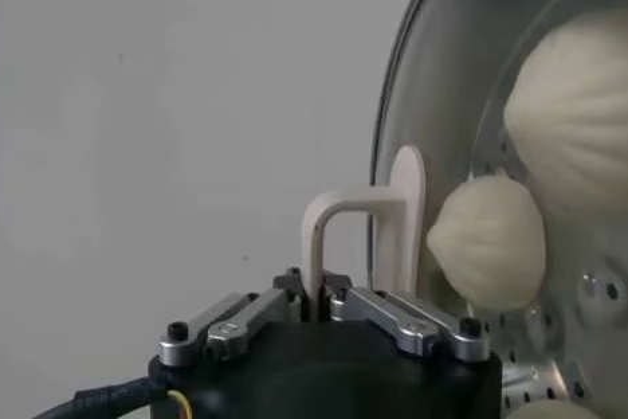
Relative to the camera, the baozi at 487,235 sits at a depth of 9 inches.
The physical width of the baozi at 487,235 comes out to 2 inches.
